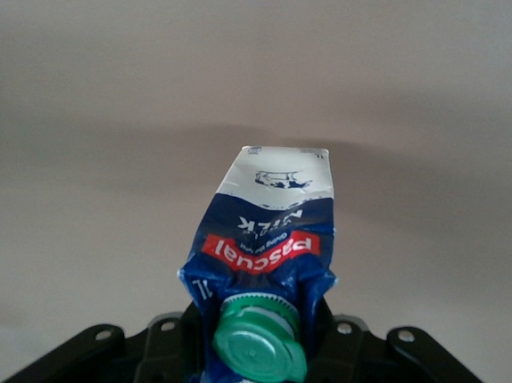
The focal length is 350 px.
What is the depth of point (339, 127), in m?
0.39
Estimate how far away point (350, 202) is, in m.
0.43
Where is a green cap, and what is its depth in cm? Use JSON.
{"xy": [256, 335], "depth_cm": 12.2}
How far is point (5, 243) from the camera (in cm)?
47.2
